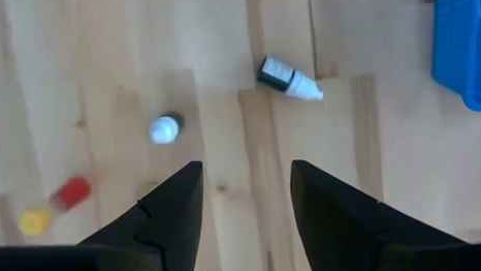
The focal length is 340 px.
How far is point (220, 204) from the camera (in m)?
0.262
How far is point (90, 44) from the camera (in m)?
0.248
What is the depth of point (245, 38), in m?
0.242
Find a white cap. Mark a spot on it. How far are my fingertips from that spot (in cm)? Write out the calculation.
Where the fingertips would meet: pixel (255, 179), depth: about 10.9 cm
White cap: pixel (164, 128), depth: about 21.6 cm
Forward = object depth - fingertip depth = 21.6 - 10.9 = 10.7 cm
Right of the fingertips: about -4.8 cm
Down from the fingertips: about -1.4 cm
Total distance = sqrt(forward^2 + right^2 + down^2) = sqrt(10.7^2 + (-4.8)^2 + (-1.4)^2) = 11.8 cm
